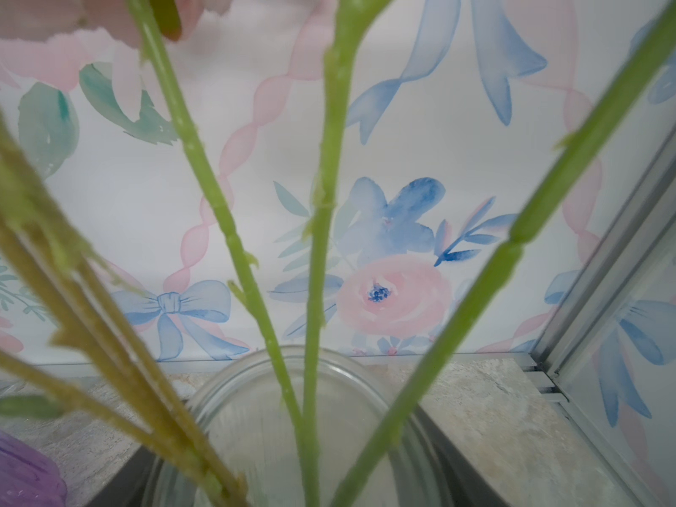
I need to know: is the spot at (522, 324) nearer the camera than the spot at (374, 262) is?
No.
I need to know: is the spot at (366, 320) nearer the camera than the spot at (450, 223) is?
No.
I need to know: is the spot at (601, 173) nearer the camera than the spot at (289, 184) is?
No.
